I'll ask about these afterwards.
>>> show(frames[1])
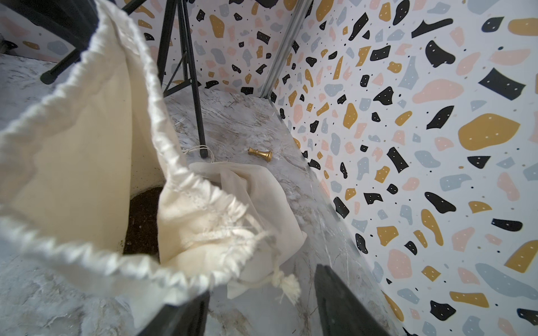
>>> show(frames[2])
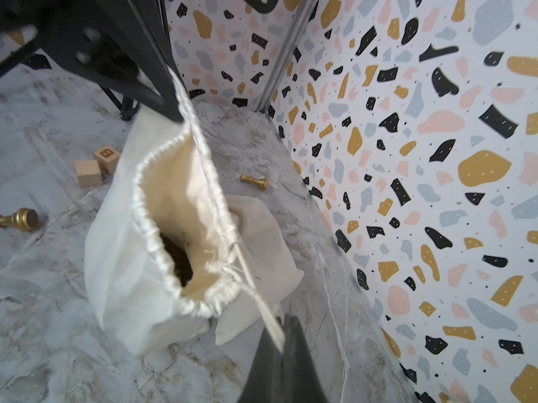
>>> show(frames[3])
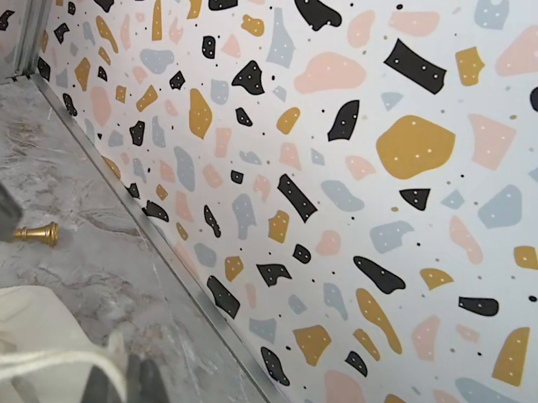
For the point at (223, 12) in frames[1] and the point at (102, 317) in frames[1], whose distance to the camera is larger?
the point at (223, 12) in frames[1]

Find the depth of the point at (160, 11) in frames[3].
58.2cm

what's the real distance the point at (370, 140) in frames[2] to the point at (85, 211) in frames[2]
56.1cm

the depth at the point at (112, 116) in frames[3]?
69.1cm

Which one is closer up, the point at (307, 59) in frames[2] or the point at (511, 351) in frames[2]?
the point at (511, 351) in frames[2]

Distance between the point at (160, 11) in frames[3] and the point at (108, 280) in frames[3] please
34.2cm

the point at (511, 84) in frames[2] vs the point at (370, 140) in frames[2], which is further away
the point at (370, 140) in frames[2]

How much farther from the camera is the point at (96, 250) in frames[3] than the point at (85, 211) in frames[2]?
22.7cm

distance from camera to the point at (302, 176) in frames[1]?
57.3cm

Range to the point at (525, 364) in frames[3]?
50.9cm

